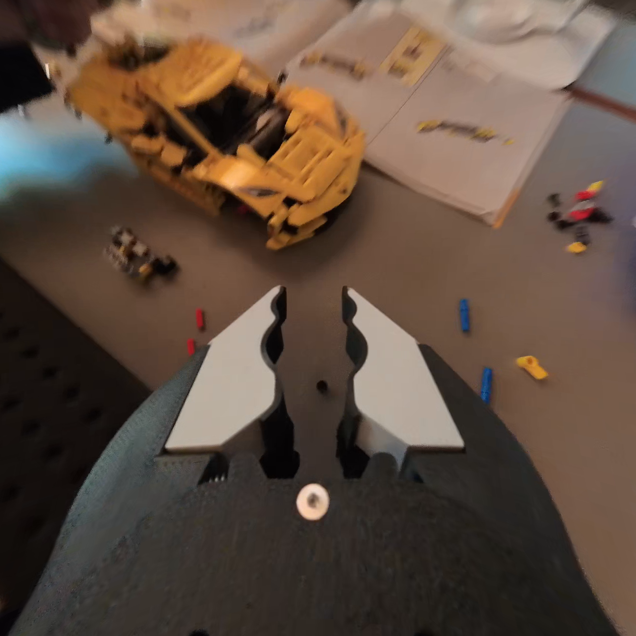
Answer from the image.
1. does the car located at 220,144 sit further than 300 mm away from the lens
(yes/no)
no
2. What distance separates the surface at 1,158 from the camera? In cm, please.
26.4 cm
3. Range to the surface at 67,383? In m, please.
0.165 m
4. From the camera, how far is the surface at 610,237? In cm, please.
21.6 cm
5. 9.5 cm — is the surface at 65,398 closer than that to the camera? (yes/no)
no
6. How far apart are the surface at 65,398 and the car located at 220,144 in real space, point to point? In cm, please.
20.3 cm
